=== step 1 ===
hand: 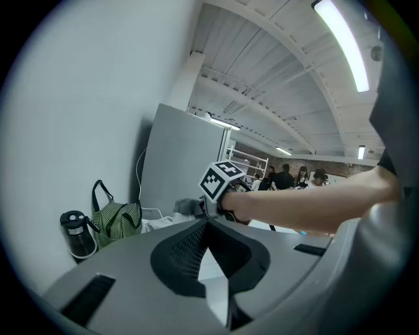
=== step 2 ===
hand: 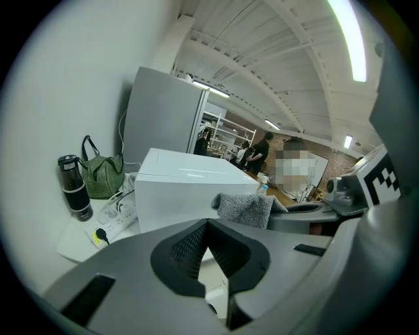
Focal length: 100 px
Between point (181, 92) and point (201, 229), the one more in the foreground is point (201, 229).
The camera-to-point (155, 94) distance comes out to fifty-three centimetres.
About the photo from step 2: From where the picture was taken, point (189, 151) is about seventy-four centimetres away.
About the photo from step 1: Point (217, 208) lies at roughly twenty-three centimetres from the camera.
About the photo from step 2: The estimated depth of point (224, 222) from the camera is nine centimetres.
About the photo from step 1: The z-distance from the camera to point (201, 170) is seventy-one centimetres.
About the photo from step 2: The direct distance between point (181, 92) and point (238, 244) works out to seventy-eight centimetres.
